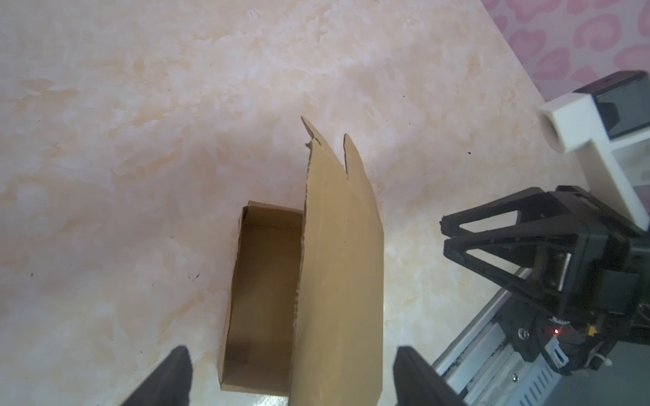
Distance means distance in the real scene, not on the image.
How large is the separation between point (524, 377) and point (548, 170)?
0.325 m

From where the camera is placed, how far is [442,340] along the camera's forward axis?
1.236ft

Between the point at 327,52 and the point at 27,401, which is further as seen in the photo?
the point at 327,52

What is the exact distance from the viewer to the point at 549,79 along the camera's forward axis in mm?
625

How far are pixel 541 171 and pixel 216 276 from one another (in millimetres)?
560

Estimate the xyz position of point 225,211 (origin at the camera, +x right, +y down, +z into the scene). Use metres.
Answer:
(-0.115, 0.010, 0.306)

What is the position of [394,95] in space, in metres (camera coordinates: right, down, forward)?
(0.102, -0.154, 0.444)

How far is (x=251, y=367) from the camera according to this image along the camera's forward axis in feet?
0.924

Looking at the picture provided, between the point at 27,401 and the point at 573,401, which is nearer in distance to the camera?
the point at 27,401

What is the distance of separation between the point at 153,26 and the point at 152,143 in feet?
0.483

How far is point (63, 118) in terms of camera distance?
263mm

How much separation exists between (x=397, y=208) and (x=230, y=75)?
0.276 meters

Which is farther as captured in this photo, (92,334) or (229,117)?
(229,117)

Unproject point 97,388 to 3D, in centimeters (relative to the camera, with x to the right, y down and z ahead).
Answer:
(-20.4, 15.6, 22.8)

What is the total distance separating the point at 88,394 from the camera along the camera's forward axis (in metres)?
0.224

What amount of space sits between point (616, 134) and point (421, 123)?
10.55 inches

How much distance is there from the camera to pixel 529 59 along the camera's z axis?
0.633 m

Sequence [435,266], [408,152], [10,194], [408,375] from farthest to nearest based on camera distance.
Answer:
[408,152], [435,266], [10,194], [408,375]

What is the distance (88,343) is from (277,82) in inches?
13.41

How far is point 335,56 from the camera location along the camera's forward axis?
1.373 ft

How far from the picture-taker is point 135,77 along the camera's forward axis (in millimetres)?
300

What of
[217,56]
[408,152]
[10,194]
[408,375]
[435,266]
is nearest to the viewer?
[408,375]

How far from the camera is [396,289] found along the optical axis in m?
0.368
